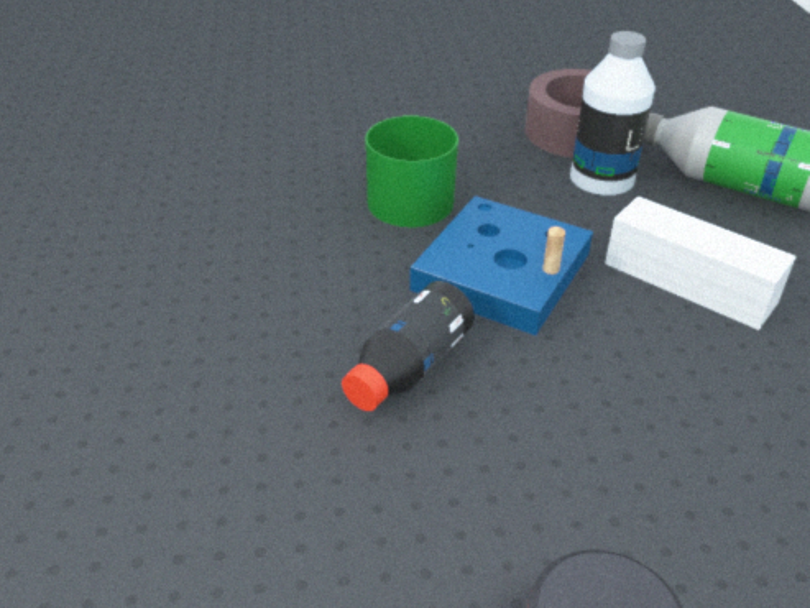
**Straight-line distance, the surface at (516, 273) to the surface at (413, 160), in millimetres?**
197

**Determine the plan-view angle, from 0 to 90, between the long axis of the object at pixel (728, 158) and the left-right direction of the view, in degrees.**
32

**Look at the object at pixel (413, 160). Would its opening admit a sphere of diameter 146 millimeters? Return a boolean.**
False

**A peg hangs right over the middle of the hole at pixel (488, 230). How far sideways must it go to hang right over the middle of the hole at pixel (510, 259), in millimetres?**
43

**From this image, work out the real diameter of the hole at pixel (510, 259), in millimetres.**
28

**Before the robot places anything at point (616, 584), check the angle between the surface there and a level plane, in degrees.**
0

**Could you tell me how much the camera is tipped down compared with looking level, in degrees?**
40

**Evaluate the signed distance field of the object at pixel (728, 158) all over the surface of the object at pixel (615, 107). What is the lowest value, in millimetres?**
14

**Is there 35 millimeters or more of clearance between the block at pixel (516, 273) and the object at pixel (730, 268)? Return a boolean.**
False

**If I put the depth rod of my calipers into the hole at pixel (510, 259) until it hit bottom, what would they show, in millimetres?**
9

